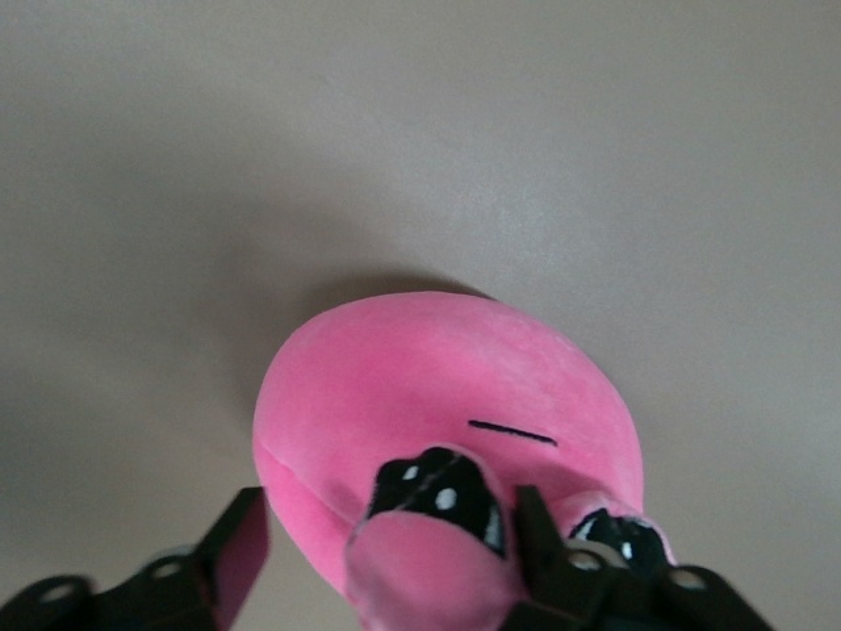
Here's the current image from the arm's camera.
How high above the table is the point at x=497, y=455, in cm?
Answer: 9.1
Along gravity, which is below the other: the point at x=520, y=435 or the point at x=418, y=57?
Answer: point at x=418, y=57
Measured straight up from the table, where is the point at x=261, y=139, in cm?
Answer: 0.0
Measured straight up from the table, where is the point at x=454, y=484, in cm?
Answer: 15.2
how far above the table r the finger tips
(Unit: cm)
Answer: 12.5
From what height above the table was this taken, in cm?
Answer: 27.0
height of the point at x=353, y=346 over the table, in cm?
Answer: 4.8
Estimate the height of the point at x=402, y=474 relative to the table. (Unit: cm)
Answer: 14.6
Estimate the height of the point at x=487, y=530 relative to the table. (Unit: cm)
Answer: 16.3
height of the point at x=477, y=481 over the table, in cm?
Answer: 15.0
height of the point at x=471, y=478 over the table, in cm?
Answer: 15.0
